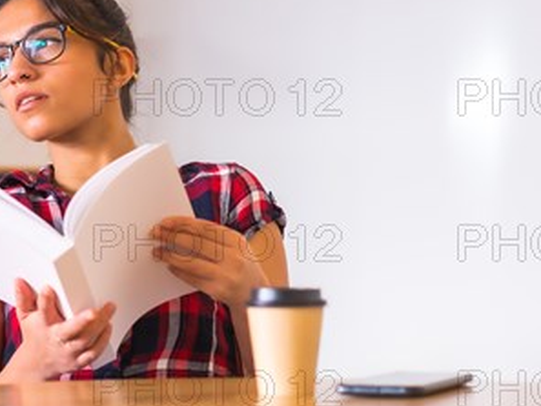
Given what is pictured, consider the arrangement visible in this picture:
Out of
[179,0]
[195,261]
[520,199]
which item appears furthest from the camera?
[179,0]

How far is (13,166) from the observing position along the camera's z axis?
4.45m

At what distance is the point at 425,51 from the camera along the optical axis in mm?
3611

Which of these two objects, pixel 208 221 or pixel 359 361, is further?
pixel 359 361

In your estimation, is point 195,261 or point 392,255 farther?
point 392,255

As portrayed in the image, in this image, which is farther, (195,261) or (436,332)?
(436,332)

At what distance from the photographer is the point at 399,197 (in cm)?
367

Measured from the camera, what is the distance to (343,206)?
12.5ft

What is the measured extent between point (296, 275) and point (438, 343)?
0.58 m

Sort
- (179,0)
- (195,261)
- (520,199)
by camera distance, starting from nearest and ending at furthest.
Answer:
(195,261) → (520,199) → (179,0)

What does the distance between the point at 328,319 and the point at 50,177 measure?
6.32 ft

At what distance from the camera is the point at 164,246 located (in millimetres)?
1673

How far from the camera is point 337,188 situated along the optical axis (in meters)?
3.82

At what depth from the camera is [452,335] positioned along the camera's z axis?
3.54 m

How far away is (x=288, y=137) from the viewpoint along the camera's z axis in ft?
13.0

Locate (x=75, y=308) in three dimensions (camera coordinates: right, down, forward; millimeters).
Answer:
(-211, 114, 1577)

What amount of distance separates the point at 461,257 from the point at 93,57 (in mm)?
1725

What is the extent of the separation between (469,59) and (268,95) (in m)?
0.70

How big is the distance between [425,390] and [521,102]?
2042mm

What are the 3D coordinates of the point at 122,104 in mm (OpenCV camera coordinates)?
(-214, -143, 2106)

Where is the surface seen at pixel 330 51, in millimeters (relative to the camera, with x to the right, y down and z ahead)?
(159, -400, 3831)

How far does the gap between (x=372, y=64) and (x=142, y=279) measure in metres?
2.14

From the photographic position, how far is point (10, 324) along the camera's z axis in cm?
184
